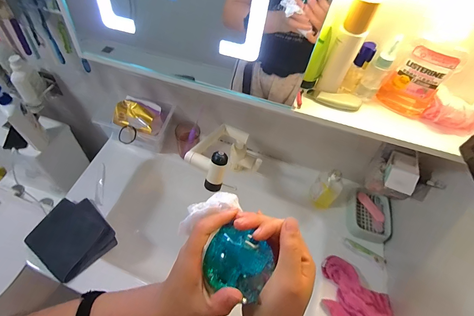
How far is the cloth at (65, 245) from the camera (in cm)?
66.2
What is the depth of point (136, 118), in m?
0.744
